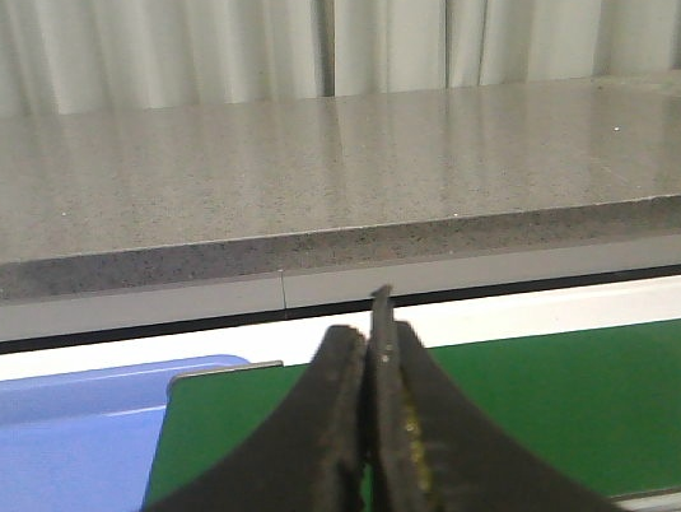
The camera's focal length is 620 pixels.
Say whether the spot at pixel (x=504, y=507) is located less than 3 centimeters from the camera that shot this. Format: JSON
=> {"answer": false}
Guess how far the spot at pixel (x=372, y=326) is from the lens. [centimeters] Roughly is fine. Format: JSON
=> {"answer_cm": 11}
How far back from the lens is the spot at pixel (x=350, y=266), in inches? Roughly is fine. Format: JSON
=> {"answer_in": 24}
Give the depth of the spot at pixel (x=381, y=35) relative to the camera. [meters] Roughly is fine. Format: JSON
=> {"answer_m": 1.13}
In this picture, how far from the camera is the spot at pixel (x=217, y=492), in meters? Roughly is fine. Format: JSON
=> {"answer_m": 0.07}
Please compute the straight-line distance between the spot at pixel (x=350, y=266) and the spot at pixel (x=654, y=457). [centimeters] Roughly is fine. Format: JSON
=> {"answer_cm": 33}
